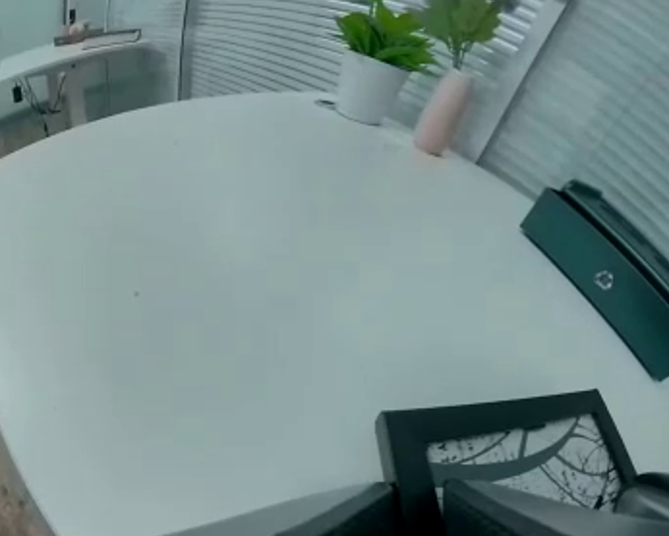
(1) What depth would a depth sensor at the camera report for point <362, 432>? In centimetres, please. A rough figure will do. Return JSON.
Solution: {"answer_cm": 11}
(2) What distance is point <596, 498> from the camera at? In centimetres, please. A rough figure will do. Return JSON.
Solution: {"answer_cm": 7}
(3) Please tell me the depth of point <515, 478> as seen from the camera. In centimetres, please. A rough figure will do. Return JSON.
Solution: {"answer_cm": 9}
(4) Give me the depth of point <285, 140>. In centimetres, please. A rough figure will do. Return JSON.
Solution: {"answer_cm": 33}
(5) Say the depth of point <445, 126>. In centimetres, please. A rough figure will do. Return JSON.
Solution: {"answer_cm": 40}
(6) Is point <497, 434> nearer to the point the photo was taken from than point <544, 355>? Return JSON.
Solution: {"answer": true}
